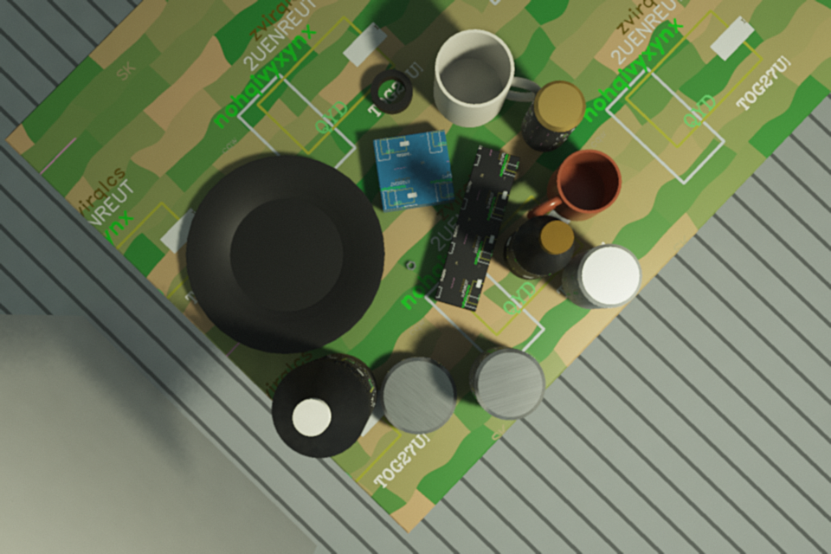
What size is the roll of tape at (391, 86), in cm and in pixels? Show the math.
Actual span ≈ 5.0 cm
Edge pixels: (391, 69), (391, 113)
Span in the image = 113 - 69 = 44 px
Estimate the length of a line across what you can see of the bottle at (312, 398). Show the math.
Actual span ≈ 8.5 cm
Edge pixels: (280, 382), (365, 424)
Span in the image = √((365 - 280)² + (424 - 382)²) = 95 px
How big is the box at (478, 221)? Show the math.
Actual span ≈ 17.7 cm
Edge pixels: (454, 305), (499, 151)
Span in the image = √((499 - 454)² + (305 - 151)²) = 160 px
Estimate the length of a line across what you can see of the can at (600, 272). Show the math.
Actual span ≈ 6.4 cm
Edge pixels: (596, 246), (606, 307)
Span in the image = √((606 - 596)² + (307 - 246)²) = 62 px
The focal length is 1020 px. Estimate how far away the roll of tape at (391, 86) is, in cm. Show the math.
Depth = focal length × actual span / span in the image = 1020 × 5.0 / 44 = 115.9 cm
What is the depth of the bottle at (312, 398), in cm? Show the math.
Depth = focal length × actual span / span in the image = 1020 × 8.5 / 95 = 91.3 cm
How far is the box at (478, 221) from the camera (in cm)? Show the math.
Depth = focal length × actual span / span in the image = 1020 × 17.7 / 160 = 112.8 cm
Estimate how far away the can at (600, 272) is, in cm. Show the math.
Depth = focal length × actual span / span in the image = 1020 × 6.4 / 62 = 105.3 cm
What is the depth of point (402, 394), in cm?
112.6
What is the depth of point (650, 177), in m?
1.17
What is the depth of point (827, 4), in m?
1.18
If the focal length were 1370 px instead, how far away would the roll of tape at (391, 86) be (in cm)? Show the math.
Depth = focal length × actual span / span in the image = 1370 × 5.0 / 44 = 155.7 cm
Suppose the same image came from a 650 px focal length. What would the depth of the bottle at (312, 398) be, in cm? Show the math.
Depth = focal length × actual span / span in the image = 650 × 8.5 / 95 = 58.2 cm
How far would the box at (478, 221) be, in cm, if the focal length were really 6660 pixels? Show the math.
Depth = focal length × actual span / span in the image = 6660 × 17.7 / 160 = 736.8 cm
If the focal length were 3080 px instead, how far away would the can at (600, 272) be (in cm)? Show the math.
Depth = focal length × actual span / span in the image = 3080 × 6.4 / 62 = 317.9 cm
